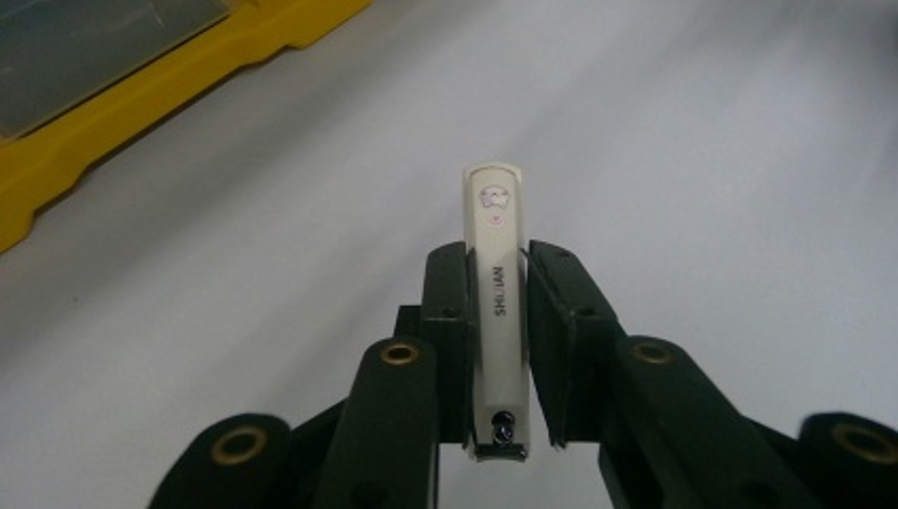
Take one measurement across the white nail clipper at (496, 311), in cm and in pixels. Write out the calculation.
Physical size: about 5.7 cm
Endpoints: (492, 164), (501, 456)
Apparent size = sqrt((501 - 492)^2 + (456 - 164)^2) = 292 px
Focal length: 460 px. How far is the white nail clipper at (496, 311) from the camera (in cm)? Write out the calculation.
Depth = focal length * physical size / apparent size = 460 * 5.7 / 292 = 9.0 cm
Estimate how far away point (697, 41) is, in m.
0.246
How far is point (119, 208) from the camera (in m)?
0.183
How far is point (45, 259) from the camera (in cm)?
17.1
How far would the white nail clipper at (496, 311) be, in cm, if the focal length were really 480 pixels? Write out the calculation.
Depth = focal length * physical size / apparent size = 480 * 5.7 / 292 = 9.4 cm
